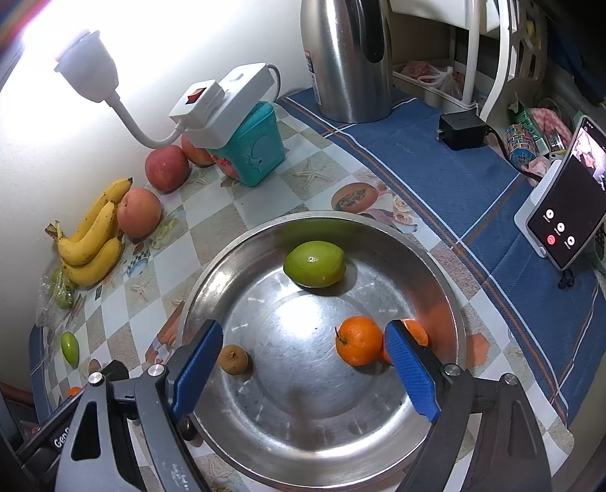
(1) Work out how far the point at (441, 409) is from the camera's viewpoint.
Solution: 5.1 cm
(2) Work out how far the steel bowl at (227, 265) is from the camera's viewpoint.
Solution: 20.6 cm
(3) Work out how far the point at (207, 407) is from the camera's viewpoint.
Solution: 15.9 cm
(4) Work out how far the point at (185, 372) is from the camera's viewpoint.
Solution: 7.1 cm
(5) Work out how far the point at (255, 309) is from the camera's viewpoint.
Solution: 21.0 cm
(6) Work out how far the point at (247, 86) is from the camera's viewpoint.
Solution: 18.1 cm
